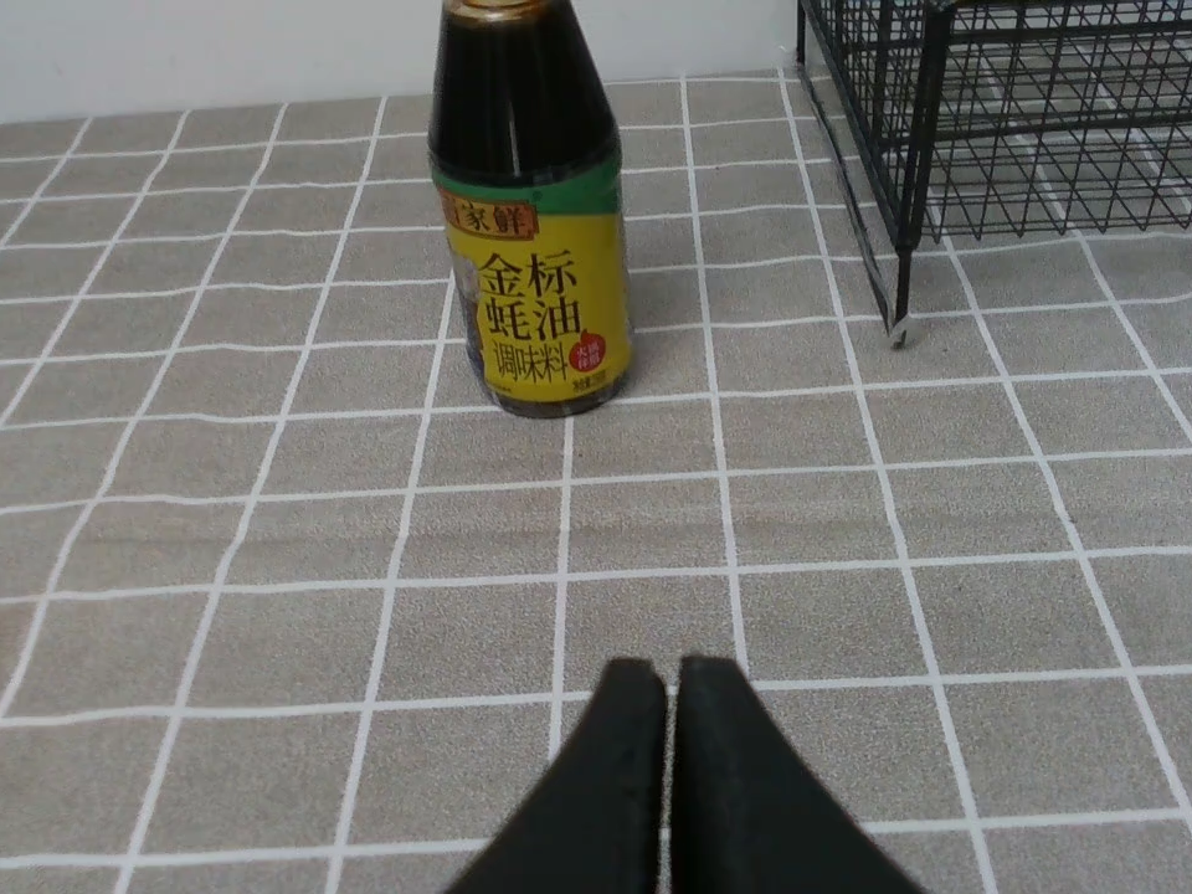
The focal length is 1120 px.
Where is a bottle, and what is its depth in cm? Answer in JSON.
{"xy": [523, 134], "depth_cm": 30.1}
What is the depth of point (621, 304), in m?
0.352
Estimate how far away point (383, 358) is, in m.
0.394
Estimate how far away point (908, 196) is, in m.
0.349
